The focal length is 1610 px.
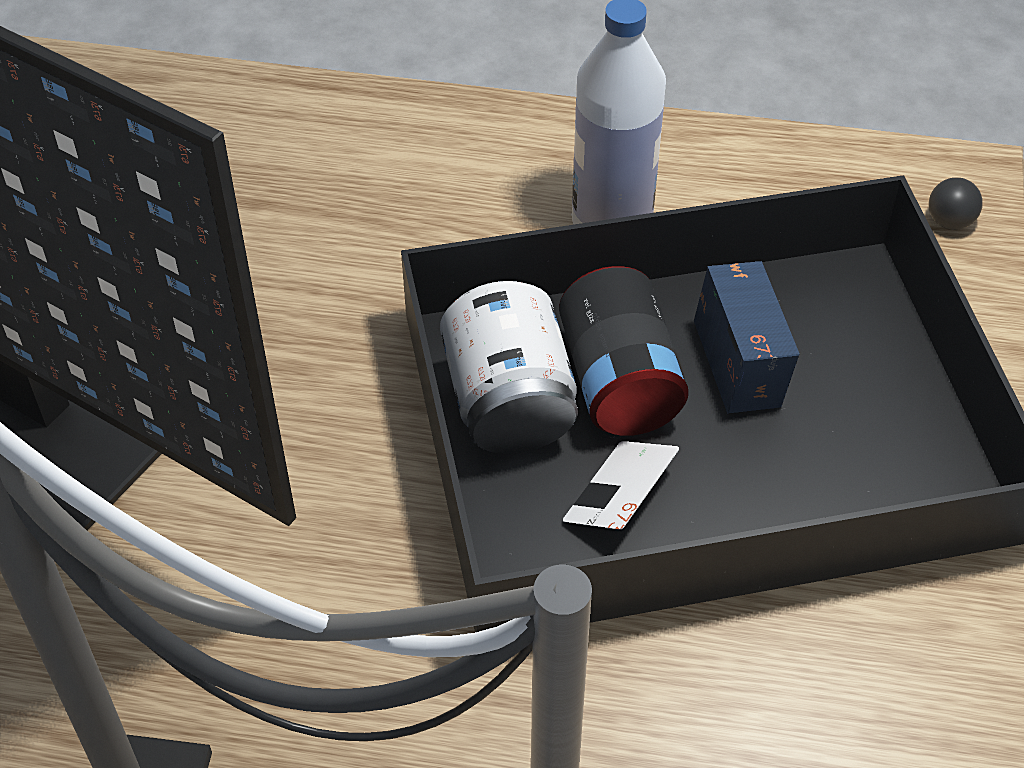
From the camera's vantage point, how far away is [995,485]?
3.842ft

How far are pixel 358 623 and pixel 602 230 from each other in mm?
544

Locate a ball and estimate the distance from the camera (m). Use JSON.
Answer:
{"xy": [955, 203], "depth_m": 1.303}

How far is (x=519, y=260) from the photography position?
1.25m

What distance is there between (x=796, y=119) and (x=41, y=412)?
60.99 inches

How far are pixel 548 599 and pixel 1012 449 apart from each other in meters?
0.54

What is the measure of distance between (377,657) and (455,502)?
0.12m

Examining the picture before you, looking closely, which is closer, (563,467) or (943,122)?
(563,467)

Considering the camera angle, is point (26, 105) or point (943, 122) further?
point (943, 122)

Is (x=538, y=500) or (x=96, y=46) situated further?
(x=96, y=46)

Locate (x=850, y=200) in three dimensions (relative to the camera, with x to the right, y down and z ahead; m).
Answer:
(0.267, -0.145, 1.272)

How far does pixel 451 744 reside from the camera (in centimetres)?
104.8

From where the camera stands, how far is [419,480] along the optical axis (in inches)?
46.39

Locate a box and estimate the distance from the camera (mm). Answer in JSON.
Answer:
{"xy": [745, 337], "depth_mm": 1174}

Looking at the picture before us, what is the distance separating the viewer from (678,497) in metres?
1.17

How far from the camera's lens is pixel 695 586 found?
109.5 cm

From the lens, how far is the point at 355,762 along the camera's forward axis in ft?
3.41

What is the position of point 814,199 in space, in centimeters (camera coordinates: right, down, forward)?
(23.7, -14.4, 126.3)

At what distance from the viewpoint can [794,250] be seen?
51.40 inches
